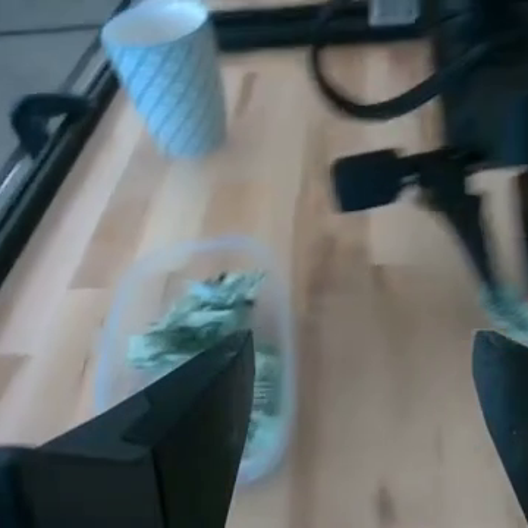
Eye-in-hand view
**Which side of the frame should the arm head for if it wants to touch the white patterned cup: right or left?**
Left

**The white patterned cup would end up on which side, right or left, if the picture were turned through 360°?**
Left

